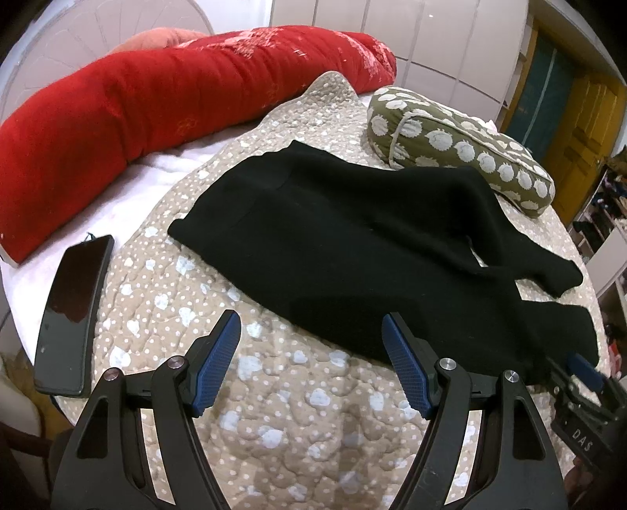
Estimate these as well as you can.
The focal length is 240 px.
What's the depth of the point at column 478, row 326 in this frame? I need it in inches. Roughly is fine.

6 in

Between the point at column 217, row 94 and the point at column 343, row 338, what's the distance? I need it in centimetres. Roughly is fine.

35 cm

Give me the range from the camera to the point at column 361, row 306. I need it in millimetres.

163 mm

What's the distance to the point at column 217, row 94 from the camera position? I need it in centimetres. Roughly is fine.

27 cm

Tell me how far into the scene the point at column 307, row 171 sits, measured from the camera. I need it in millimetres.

255 mm

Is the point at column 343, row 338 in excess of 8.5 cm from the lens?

yes

